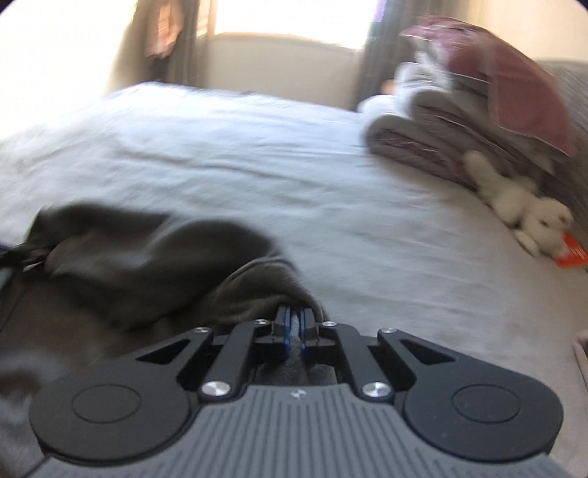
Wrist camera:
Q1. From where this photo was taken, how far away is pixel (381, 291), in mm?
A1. Roughly 279 millimetres.

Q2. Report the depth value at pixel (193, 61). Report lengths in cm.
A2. Close to 201.0 centimetres.

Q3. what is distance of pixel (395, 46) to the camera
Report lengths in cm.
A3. Approximately 177.5 centimetres.

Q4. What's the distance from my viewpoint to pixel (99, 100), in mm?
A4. The depth is 1025 millimetres.

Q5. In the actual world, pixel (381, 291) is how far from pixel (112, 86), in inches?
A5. approx 102.4 inches

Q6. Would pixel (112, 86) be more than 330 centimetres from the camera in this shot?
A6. No

